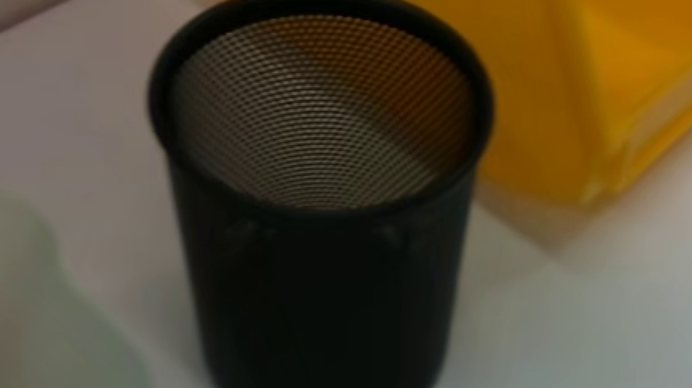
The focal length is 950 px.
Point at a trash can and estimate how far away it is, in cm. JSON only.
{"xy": [320, 112], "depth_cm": 27.9}
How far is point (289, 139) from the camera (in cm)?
28.1
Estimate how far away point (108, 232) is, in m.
0.332
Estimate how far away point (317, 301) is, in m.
0.235
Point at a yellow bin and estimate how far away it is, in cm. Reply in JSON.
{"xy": [617, 7], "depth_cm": 40.5}
